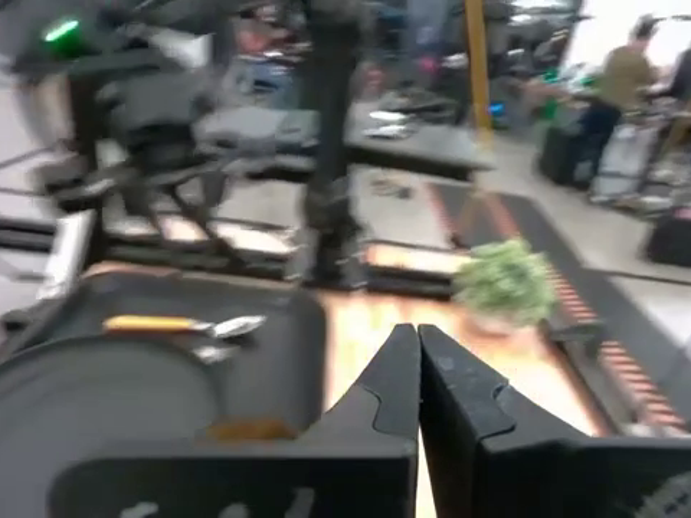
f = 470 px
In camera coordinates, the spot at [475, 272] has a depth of 67.1 centimetres.
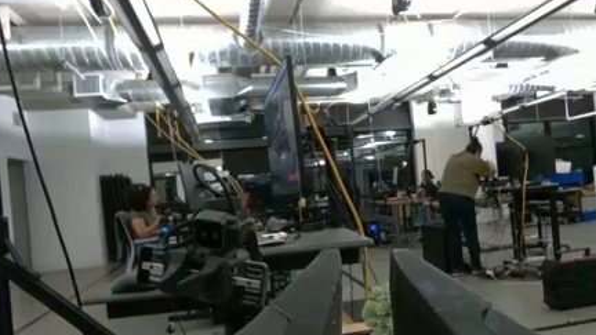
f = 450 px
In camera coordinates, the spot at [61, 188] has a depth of 510.6 centimetres.
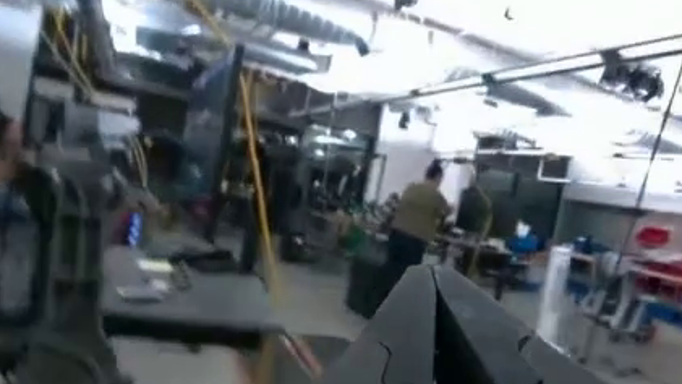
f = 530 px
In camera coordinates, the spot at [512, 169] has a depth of 467.0 centimetres.
